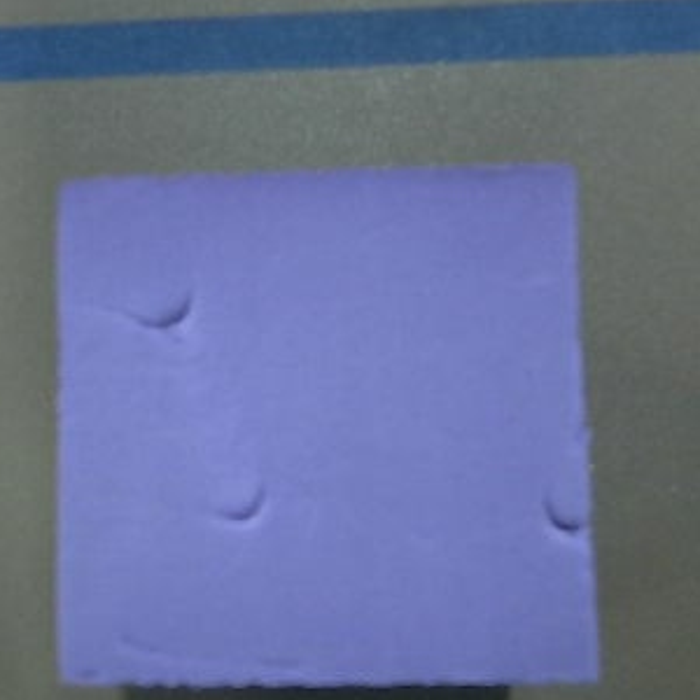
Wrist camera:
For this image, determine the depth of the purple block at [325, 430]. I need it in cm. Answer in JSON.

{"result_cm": 12.5}

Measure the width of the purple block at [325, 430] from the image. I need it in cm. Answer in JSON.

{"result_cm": 6.0}

